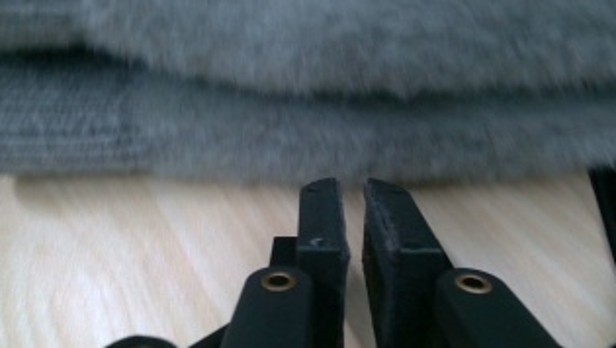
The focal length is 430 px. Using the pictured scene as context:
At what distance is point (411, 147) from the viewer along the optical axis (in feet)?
0.350

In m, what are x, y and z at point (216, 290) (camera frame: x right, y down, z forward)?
(-0.026, 0.033, 0.120)

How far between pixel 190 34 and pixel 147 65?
0.070 ft

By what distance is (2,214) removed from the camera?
0.444 feet

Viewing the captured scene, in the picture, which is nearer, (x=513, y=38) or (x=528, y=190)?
(x=513, y=38)

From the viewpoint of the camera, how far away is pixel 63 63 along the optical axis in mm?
120

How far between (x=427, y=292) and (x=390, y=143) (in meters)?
0.046

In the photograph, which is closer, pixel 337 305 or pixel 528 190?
pixel 337 305

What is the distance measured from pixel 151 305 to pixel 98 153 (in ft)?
0.151

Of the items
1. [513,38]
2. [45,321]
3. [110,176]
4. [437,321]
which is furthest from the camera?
[110,176]

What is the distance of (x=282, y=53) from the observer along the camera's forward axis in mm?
97

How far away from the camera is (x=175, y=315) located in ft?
0.383

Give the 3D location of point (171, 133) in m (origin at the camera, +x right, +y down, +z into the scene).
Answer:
(-0.037, -0.011, 0.117)

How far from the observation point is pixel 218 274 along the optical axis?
12.2 centimetres

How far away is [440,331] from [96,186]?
0.117 meters

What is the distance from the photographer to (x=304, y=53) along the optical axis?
0.314 feet

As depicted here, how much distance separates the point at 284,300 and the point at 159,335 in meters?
0.068

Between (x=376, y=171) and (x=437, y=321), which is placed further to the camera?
(x=376, y=171)

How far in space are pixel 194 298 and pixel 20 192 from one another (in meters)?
0.072

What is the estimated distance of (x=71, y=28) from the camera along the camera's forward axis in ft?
0.350

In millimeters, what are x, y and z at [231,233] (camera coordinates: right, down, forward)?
(-23, 18, 128)

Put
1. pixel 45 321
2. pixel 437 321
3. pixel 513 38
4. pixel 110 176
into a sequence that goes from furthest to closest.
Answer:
pixel 110 176, pixel 45 321, pixel 513 38, pixel 437 321

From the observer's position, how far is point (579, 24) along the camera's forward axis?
90mm
